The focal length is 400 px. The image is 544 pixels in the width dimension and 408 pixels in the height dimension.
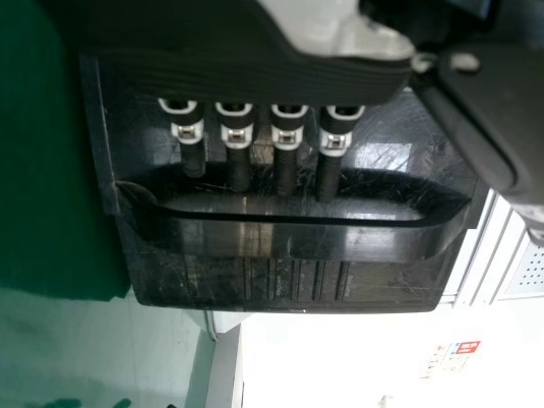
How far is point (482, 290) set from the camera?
83.0 cm

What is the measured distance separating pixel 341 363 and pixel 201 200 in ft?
3.21

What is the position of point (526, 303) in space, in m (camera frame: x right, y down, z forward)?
(0.661, 0.266, 0.896)

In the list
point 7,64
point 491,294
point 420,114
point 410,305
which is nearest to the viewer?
point 7,64

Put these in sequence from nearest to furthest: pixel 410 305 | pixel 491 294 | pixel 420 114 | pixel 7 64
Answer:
pixel 7 64, pixel 420 114, pixel 410 305, pixel 491 294

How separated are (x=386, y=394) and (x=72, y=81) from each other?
50.27 inches

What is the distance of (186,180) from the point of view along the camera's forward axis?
0.23 meters

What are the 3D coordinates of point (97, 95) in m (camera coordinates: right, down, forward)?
(-0.097, -0.060, 0.202)

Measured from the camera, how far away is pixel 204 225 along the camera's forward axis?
208mm

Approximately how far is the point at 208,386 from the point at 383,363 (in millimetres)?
583

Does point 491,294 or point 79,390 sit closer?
point 79,390

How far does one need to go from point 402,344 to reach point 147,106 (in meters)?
1.01

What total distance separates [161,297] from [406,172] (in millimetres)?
198

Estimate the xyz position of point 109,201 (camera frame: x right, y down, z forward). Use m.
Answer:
(-0.102, -0.001, 0.239)

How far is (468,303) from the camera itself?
85.6 cm

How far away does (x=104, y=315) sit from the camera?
26.7cm

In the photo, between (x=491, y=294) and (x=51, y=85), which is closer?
(x=51, y=85)

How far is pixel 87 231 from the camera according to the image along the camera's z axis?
239 millimetres

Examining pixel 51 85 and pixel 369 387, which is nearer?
pixel 51 85

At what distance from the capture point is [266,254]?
0.716 ft

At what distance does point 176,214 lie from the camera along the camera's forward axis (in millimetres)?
209

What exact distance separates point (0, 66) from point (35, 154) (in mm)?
49

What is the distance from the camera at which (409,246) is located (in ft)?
0.71
